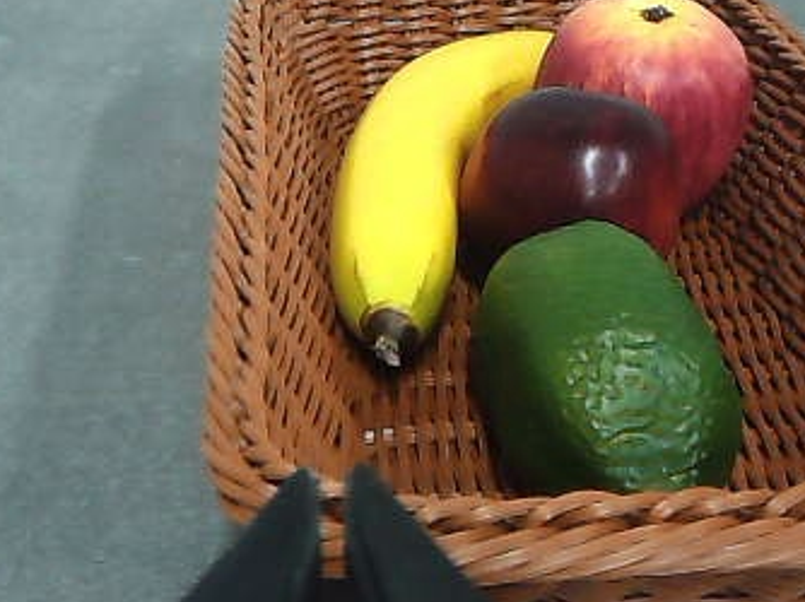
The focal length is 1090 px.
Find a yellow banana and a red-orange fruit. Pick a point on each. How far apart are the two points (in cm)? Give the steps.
Yellow banana: at (410, 174), depth ≈ 32.4 cm
Red-orange fruit: at (654, 68), depth ≈ 33.6 cm
Difference across the image ≈ 8.2 cm
Depth difference = 33.6 − 32.4 = 1.2 cm
Total distance = √(difference across the image² + depth difference²) = √(8.2² + 1.2²) = 8.3 cm
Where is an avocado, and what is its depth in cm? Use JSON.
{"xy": [606, 362], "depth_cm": 23.6}
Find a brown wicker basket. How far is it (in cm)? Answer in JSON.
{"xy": [295, 384], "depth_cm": 25.2}
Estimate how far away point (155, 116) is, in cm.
46.5
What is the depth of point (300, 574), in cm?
9.7
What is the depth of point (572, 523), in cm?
19.6
